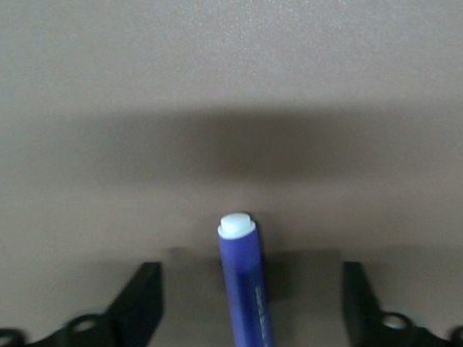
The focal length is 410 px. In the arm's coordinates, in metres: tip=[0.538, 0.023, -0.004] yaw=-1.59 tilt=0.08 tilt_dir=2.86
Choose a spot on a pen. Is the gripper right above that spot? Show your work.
Pen: pixel (249, 289)
Where the gripper would land: (251, 279)
Gap right in the image: about 0.000 m
Gap up in the image: about 0.000 m
Image right, in the arm's axes = (cos(yaw), sin(yaw)) = (cos(-1.59), sin(-1.59)) = (-0.019, -1.000)
Image up, in the arm's axes = (-sin(yaw), cos(yaw)) = (1.000, -0.019)
Move = gap right * image right + gap up * image up = 0.000 * (-0.019, -1.000) + 0.000 * (1.000, -0.019) = (0.000, 0.000) m
Target = tip + move = (0.538, 0.023) + (0.000, 0.000) = (0.538, 0.023) m
Distance to move = sqrt(0.000^2 + 0.000^2) = 0.000 m
Lined up (within 0.02 m)? 0.000 < 0.02, so yes
